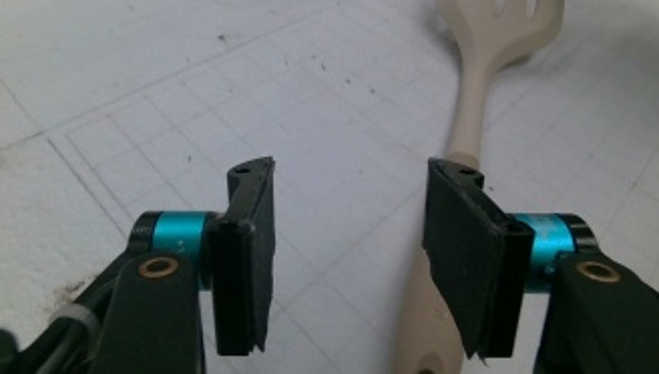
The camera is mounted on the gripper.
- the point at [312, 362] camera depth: 6 in
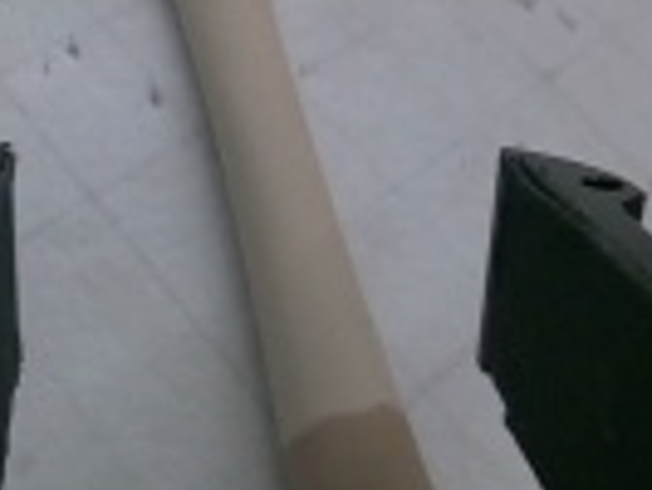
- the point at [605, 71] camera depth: 8 in
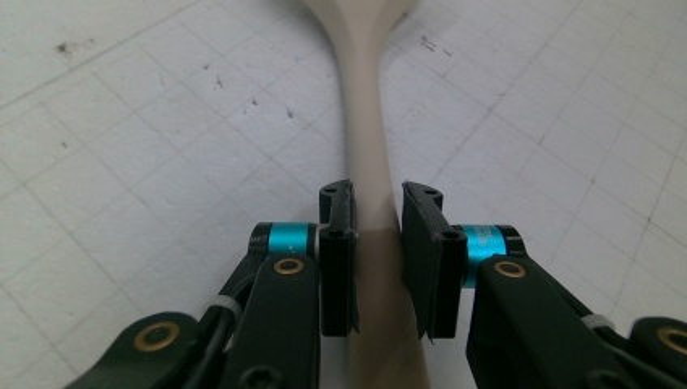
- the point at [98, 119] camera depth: 5 in
